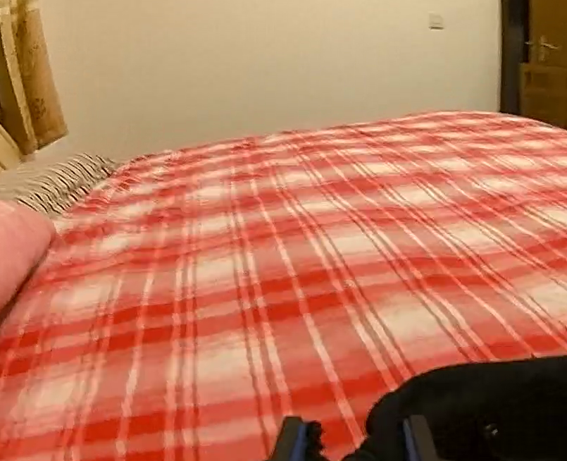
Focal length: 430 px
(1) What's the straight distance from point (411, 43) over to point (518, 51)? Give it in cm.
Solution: 65.8 cm.
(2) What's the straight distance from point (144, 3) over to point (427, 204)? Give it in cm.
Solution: 179.5 cm.
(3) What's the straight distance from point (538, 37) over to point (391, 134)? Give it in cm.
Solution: 163.2 cm.
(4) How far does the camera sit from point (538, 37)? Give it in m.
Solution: 1.986 m.
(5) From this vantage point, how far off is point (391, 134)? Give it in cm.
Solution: 116.5 cm.
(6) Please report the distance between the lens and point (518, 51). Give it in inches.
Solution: 83.0 in.
